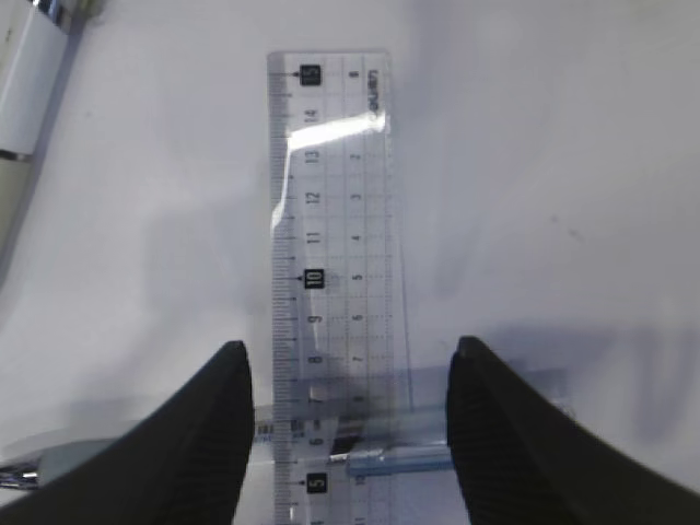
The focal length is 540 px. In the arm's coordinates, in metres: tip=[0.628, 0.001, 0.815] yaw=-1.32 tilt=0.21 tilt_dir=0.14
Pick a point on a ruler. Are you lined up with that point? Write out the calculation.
Ruler: at (330, 275)
Spot straight below the gripper: (344, 326)
Gap right in the picture ≈ -0.004 m
Gap up in the picture ≈ 0.013 m
Picture right, in the arm's axes = (cos(yaw), sin(yaw)) = (cos(-1.32), sin(-1.32)) = (0.248, -0.969)
Picture up, in the arm's axes = (-sin(yaw), cos(yaw)) = (0.969, 0.248)
Move = gap right × picture right + gap up × picture up = -0.004 × (0.248, -0.969) + 0.013 × (0.969, 0.248) = (0.012, 0.007) m
Goal = tip + move = (0.628, 0.001) + (0.012, 0.007) = (0.640, 0.008) m
Length of the move = √(0.012² + 0.007²) = 0.014 m
Lined up (within 0.02 m)? 0.014 < 0.02, so yes
